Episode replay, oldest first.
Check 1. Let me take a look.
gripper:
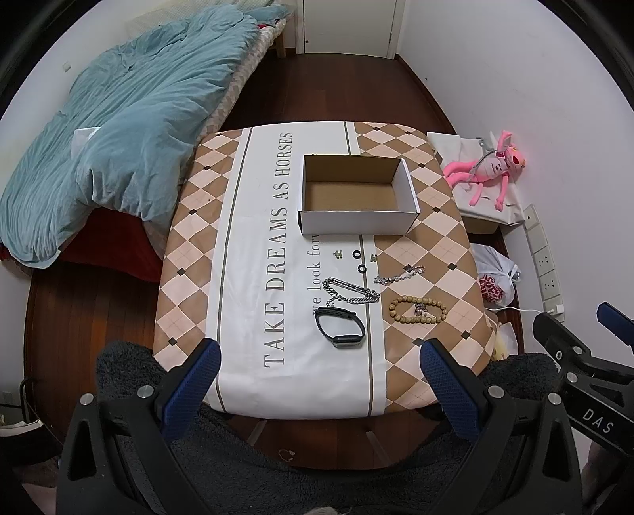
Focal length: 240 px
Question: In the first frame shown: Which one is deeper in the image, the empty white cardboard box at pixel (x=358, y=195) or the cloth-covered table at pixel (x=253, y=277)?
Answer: empty white cardboard box

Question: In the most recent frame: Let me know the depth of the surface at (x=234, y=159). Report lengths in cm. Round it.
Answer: 47

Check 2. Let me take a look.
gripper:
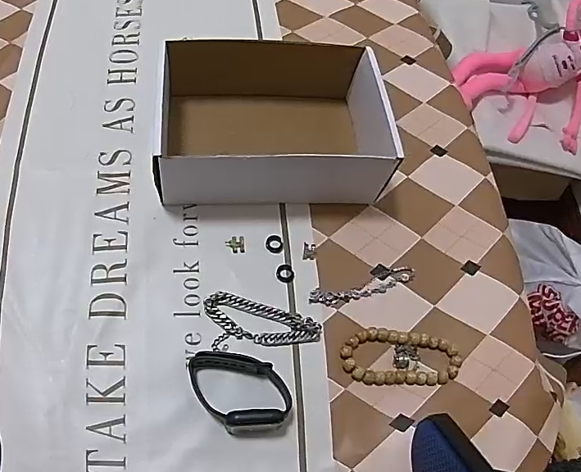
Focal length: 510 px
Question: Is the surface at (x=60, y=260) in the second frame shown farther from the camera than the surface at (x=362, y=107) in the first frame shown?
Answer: No.

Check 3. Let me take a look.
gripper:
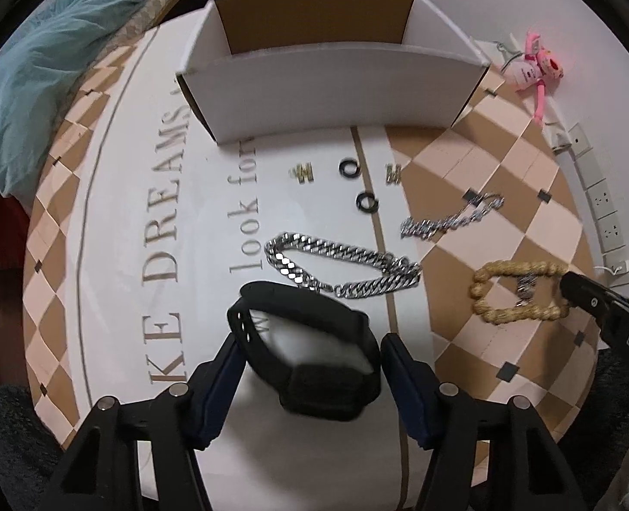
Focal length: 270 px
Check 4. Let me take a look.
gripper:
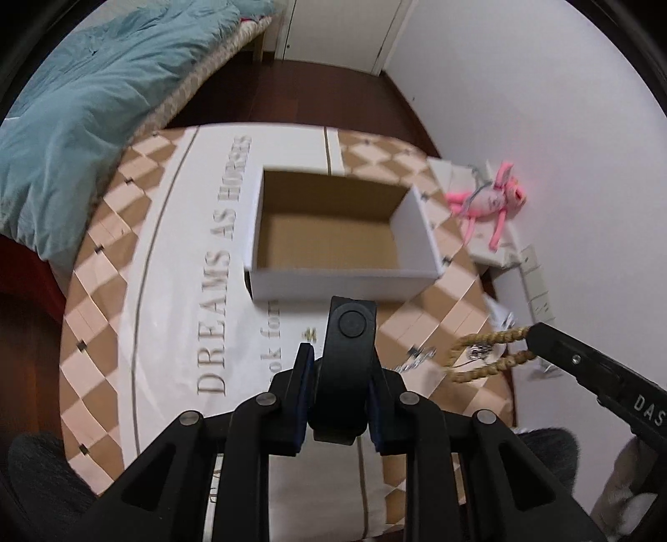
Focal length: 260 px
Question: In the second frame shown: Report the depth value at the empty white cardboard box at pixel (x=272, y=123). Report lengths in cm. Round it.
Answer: 45

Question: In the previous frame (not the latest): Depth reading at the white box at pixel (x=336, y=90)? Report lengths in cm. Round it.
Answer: 14

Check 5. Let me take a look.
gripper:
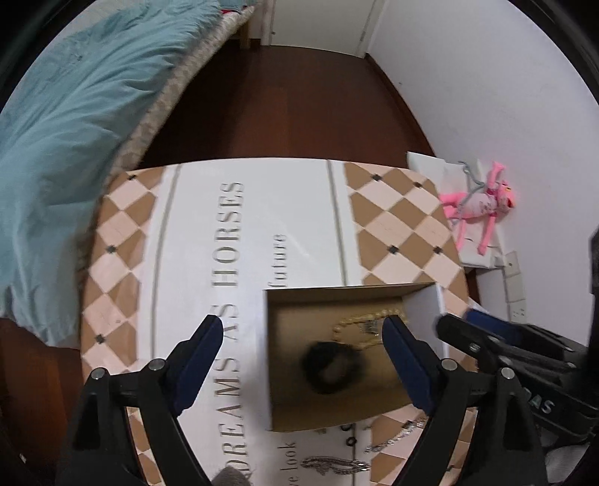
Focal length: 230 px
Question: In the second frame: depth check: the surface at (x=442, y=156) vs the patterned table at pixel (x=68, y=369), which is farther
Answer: surface at (x=442, y=156)

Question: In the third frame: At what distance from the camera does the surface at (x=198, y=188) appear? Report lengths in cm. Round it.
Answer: 16

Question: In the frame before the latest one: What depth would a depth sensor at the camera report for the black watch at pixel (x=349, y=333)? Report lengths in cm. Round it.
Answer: 9

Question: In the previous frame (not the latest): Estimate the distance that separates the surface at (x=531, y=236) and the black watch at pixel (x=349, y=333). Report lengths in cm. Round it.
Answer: 89

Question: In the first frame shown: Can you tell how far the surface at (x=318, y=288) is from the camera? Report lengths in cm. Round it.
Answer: 37

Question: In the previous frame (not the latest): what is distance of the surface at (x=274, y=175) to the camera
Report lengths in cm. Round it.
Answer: 25

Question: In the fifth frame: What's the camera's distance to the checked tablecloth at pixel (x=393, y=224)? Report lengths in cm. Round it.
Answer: 31

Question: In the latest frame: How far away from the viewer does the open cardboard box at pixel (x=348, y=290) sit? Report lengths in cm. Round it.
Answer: 20

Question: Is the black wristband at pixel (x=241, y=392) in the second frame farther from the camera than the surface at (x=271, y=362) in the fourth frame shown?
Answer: Yes.

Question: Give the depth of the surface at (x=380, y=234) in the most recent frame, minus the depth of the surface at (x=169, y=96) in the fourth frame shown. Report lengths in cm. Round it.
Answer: -8

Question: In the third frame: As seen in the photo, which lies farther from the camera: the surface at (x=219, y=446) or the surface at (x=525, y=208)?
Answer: surface at (x=525, y=208)

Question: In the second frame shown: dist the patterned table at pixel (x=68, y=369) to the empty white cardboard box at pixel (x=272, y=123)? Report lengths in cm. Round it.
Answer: 27

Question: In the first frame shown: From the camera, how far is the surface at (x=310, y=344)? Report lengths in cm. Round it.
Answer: 34

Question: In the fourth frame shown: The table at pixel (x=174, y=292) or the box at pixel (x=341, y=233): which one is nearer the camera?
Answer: table

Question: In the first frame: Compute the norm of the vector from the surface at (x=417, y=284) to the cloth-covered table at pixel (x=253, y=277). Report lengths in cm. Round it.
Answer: 26

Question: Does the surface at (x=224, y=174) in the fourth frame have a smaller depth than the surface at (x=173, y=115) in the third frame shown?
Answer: No.

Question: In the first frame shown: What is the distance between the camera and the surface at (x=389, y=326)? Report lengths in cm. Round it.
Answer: 35

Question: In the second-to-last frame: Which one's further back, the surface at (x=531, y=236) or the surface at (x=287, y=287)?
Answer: surface at (x=531, y=236)

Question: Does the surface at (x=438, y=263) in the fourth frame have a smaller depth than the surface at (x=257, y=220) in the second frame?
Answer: Yes.

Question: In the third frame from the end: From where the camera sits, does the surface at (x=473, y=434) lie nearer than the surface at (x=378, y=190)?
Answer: Yes.

